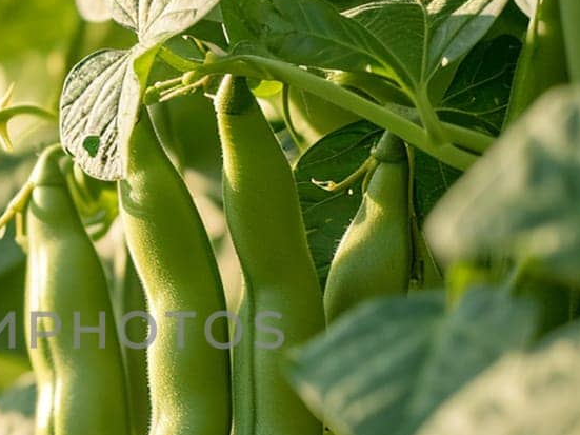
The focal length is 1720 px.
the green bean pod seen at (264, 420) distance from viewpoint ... 0.356 meters.
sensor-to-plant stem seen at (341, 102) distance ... 0.335 meters.
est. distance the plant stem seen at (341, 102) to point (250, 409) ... 0.067 meters.
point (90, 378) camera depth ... 0.397 meters.
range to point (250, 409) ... 0.358 meters.
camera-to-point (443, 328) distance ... 0.275 meters.
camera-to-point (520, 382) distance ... 0.257 meters.
